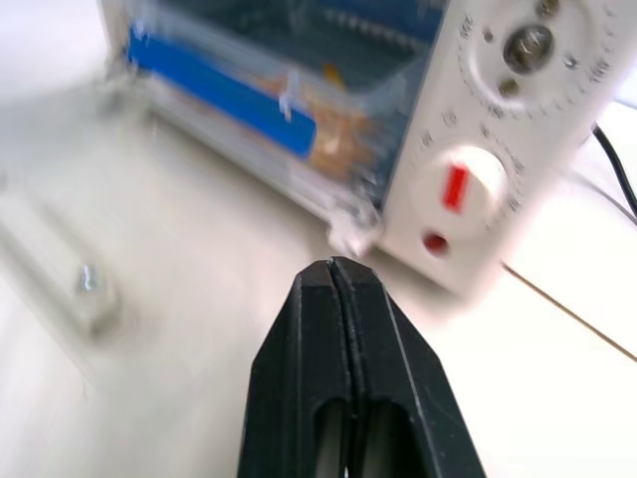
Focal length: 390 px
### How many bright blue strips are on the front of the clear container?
One

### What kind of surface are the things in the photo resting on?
They are resting on a plain, pale surface.

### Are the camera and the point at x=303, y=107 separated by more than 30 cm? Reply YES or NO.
NO

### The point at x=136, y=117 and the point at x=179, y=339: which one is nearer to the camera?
point at x=179, y=339

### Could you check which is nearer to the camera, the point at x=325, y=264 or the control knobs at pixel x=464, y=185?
point at x=325, y=264

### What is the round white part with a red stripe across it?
A control knob

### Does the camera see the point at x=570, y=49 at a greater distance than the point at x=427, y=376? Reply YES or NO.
YES

